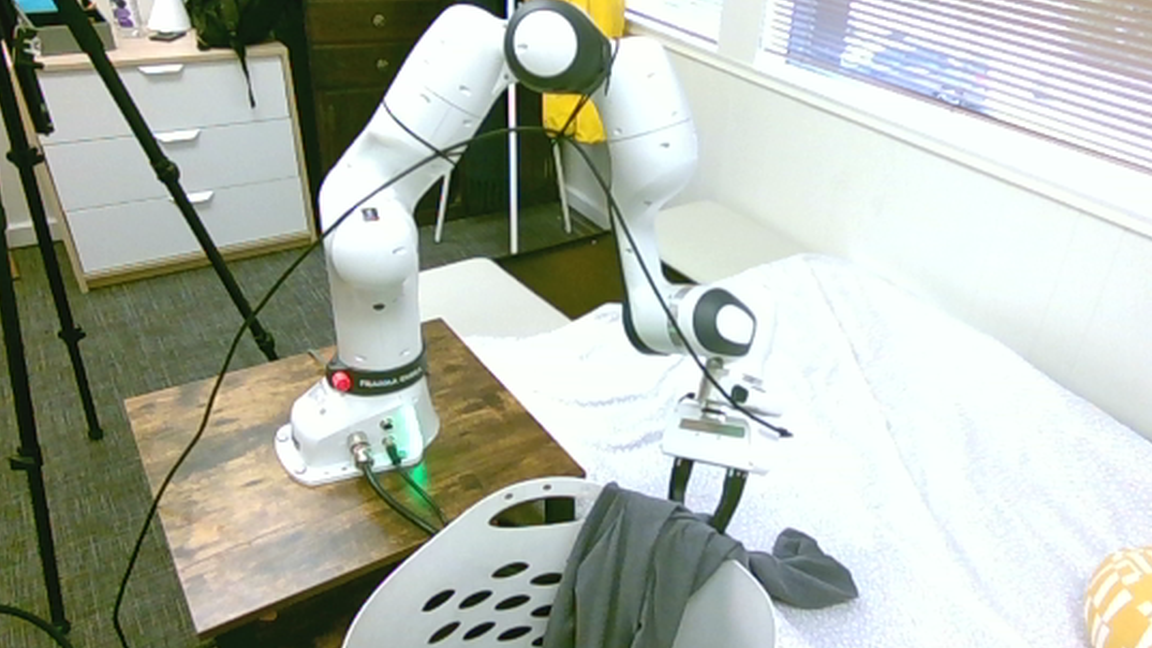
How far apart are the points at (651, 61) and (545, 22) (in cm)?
13.6
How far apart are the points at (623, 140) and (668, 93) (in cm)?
7.6
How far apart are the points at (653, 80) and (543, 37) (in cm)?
14.1
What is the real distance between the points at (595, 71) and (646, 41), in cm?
8.9
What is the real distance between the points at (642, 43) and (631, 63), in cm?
3.1
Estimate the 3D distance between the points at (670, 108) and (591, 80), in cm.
10.2
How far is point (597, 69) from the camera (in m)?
0.951
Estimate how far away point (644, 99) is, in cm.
98.6
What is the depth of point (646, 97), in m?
0.986
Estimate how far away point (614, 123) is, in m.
1.006
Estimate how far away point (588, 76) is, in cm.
94.5
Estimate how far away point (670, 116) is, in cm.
99.9
